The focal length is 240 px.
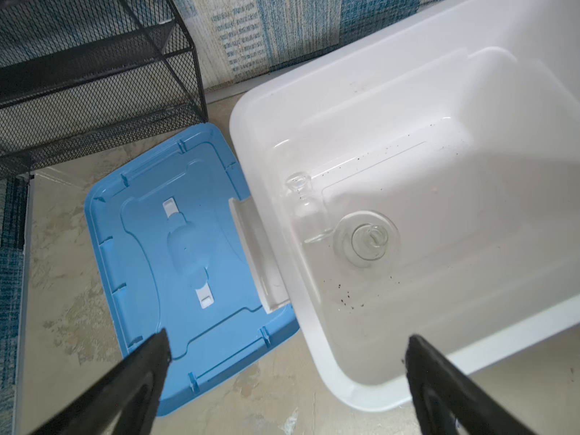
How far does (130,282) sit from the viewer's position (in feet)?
1.16

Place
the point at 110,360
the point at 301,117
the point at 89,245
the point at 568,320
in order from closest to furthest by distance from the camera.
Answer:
the point at 568,320 < the point at 301,117 < the point at 110,360 < the point at 89,245

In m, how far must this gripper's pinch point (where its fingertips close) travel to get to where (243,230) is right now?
0.12

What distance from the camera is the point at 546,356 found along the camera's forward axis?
28.9 centimetres

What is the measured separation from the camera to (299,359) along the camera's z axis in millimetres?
314

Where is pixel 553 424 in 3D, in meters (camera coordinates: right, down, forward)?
(0.285, 0.208, 0.275)

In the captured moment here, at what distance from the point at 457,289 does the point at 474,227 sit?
0.08 meters

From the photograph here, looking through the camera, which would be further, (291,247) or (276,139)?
(276,139)

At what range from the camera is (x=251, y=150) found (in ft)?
0.64

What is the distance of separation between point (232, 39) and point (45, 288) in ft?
1.52

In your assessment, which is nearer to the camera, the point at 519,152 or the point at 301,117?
the point at 301,117

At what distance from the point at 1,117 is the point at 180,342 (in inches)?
16.32

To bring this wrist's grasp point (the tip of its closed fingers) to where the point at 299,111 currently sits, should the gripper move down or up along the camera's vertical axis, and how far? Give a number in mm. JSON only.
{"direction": "up", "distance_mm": 145}

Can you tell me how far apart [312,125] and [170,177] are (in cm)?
25.1

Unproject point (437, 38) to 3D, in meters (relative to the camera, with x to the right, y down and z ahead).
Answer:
(0.140, -0.158, 0.227)

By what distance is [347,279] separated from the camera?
0.33 meters

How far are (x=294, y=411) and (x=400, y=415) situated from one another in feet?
0.41

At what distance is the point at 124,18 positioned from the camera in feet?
0.99

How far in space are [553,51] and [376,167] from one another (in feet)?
0.64

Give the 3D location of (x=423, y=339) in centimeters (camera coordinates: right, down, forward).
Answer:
(4.8, 4.1, 8.9)

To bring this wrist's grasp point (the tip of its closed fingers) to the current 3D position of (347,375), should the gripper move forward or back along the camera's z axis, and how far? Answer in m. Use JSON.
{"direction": "forward", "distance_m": 0.058}

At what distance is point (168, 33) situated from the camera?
30.5cm

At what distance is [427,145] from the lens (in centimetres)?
35.7

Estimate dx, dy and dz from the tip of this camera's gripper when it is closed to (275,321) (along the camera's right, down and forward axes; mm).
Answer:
(-18, 79, 227)

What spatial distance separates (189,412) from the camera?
0.31m

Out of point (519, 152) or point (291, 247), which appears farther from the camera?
point (519, 152)

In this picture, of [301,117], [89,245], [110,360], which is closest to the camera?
[301,117]
